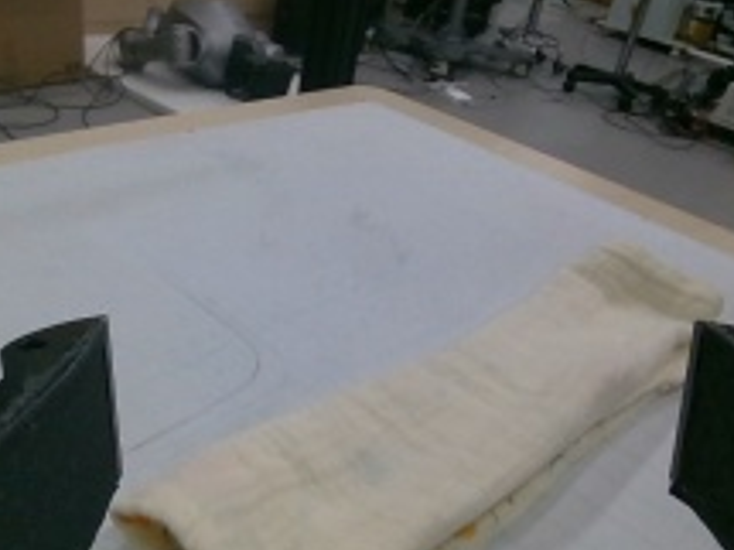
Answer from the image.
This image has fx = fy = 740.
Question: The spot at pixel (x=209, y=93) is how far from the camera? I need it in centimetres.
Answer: 252.7

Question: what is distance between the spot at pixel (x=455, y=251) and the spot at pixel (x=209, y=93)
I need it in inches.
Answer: 89.0

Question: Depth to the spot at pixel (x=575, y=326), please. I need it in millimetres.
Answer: 343

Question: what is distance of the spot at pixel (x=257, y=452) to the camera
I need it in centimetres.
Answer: 22.6

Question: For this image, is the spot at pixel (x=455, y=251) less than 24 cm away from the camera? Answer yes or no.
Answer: no

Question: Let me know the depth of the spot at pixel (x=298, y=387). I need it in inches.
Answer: 11.4

